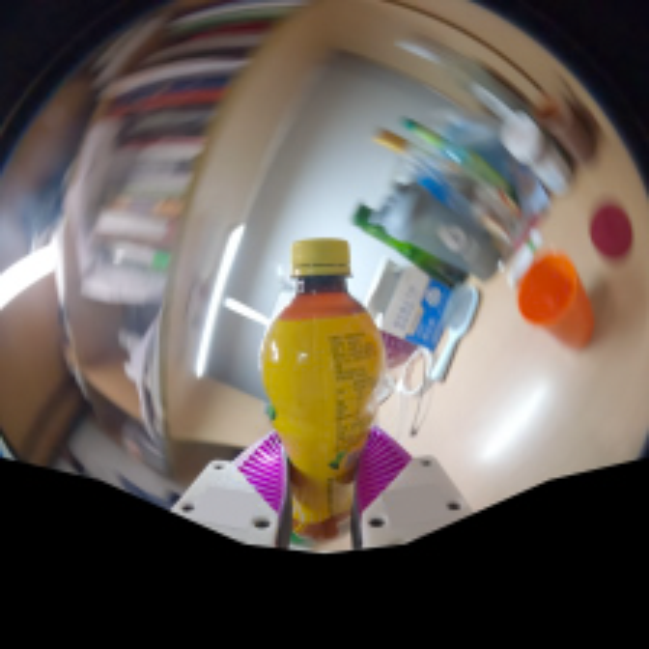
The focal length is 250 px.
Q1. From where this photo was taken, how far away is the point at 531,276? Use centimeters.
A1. 19.1 cm, roughly.

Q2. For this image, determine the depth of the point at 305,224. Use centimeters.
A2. It's about 60.9 cm away.

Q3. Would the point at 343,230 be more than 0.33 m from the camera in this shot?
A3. Yes

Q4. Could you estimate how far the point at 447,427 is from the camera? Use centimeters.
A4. 33.5 cm.

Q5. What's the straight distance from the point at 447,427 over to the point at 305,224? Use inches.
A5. About 21.6 in.

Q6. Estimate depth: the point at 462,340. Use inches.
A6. Somewhere near 15.6 in.

